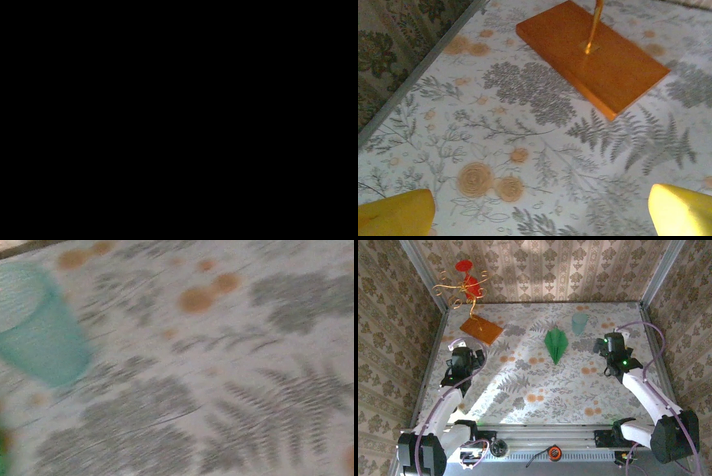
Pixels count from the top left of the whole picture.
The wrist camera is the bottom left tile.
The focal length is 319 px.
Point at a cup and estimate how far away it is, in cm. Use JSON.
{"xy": [24, 323], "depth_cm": 23.0}
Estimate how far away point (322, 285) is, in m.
0.351
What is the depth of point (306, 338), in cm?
31.9
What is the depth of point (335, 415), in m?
0.279
